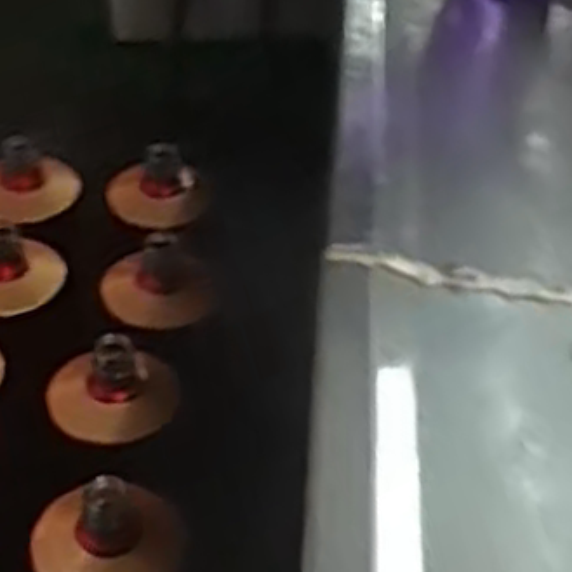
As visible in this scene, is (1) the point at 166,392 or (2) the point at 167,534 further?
(1) the point at 166,392

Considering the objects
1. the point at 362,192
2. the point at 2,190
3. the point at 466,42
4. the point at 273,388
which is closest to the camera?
the point at 362,192

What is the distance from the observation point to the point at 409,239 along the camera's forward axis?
0.601 m

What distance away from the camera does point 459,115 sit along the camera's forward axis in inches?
29.11

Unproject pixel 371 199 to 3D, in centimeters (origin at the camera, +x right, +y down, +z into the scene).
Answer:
(4.2, -4.3, 60.7)

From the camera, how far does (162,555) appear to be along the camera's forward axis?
65.1cm

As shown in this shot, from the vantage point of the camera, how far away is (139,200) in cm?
87.3

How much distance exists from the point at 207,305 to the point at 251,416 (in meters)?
0.119

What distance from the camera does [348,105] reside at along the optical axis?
696mm

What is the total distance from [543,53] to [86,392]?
1.202ft

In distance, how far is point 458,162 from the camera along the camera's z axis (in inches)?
27.78

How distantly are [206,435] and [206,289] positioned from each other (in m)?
0.130

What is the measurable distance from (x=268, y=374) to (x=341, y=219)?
145mm

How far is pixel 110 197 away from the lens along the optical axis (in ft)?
2.866

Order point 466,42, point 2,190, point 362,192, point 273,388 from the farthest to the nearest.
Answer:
point 2,190, point 466,42, point 273,388, point 362,192

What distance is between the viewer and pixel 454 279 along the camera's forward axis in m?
0.573

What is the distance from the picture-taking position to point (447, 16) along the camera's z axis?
80.0 centimetres

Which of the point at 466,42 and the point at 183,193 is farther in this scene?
the point at 183,193

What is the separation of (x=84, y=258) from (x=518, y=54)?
32.5 cm

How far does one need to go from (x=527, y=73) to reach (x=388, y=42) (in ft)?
0.336

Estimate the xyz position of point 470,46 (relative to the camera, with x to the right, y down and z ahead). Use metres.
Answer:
(0.120, -0.156, 0.786)

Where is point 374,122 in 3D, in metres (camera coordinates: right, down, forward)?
(0.051, -0.094, 0.697)

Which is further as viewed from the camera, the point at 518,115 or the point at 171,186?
the point at 171,186
